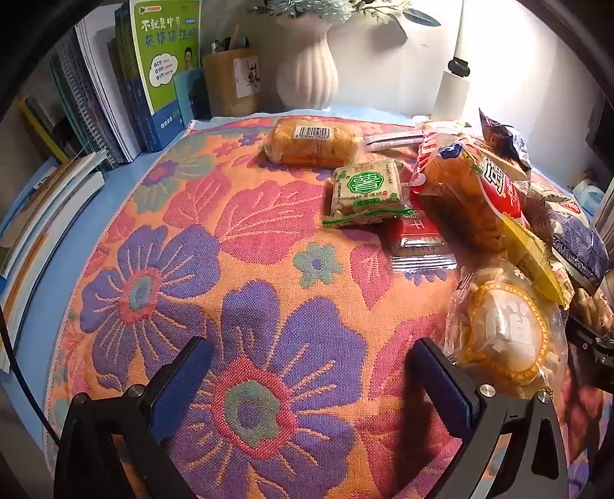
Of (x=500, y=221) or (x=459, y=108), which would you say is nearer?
(x=500, y=221)

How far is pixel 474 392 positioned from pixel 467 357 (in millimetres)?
30

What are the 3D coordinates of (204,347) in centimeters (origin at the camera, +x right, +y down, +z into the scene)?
(-4.8, 3.5, 9.8)

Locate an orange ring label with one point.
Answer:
(507, 330)

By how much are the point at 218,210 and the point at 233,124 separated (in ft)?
0.579

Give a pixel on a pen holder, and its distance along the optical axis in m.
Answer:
[230,81], 0.260 m

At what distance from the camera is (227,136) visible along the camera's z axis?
23.2 centimetres

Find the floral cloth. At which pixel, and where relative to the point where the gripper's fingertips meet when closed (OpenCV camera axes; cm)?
(269,230), offset (-2.5, -6.1, 1.8)

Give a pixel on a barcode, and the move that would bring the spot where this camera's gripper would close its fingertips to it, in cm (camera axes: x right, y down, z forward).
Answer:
[312, 132], offset (0.4, -14.9, 4.0)

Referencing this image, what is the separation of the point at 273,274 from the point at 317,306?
31 mm

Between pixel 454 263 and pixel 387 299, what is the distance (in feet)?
0.191

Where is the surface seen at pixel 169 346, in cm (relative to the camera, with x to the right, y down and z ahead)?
(-7.2, 3.9, 10.3)

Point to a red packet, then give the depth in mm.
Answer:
(416,234), 136 mm

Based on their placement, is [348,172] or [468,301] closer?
[468,301]

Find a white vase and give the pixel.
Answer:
(307, 65)

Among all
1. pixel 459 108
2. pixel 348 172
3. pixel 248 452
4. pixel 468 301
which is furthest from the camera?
pixel 459 108

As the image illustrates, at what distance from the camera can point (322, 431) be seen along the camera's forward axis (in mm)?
85

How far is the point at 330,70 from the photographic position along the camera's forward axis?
24.6 centimetres

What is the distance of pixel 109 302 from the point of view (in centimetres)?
11.4

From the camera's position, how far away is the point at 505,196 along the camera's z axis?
4.24 inches

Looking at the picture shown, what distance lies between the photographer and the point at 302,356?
10.5 centimetres

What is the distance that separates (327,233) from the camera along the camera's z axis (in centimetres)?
14.8

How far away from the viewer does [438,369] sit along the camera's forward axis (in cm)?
8.0
